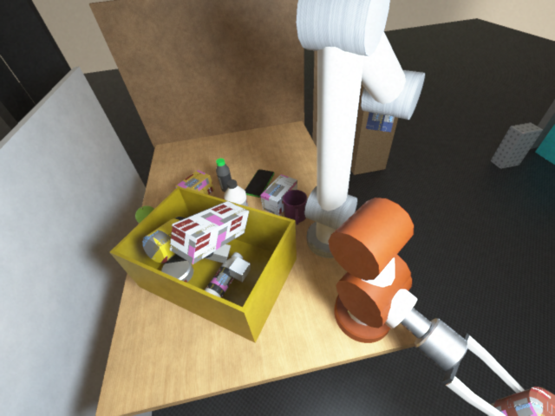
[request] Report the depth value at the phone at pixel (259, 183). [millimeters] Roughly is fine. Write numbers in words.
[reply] One thousand sixty-four millimetres
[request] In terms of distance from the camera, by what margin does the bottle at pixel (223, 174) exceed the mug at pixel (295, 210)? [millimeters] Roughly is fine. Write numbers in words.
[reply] One hundred thirty millimetres
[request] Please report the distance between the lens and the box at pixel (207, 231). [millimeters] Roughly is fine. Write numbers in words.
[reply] Six hundred six millimetres
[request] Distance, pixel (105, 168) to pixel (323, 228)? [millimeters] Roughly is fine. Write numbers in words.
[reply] Nine hundred thirty millimetres
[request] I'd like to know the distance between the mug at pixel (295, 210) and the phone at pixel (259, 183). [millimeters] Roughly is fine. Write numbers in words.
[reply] Two hundred fifty-seven millimetres
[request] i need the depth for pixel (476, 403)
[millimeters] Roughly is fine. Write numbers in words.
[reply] Four hundred fifty-four millimetres
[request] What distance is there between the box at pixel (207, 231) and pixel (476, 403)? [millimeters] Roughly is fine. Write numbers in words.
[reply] Five hundred seventy-two millimetres
